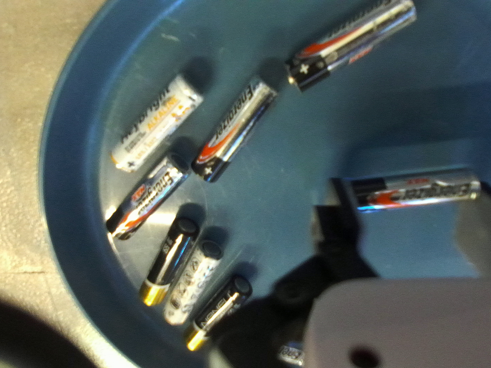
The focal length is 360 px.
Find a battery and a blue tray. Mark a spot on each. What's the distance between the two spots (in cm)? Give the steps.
Battery: pixel (418, 189), depth ≈ 15.1 cm
Blue tray: pixel (68, 156), depth ≈ 15.7 cm
Difference in the image plane ≈ 15.0 cm
Depth difference = 15.7 − 15.1 = 0.6 cm
Straight-line distance = √(difference in the image plane² + depth difference²) = √(15.0² + 0.6²) = 15.0 cm
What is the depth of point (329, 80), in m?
0.152
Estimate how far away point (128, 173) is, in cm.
17.3
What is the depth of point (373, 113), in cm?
15.7
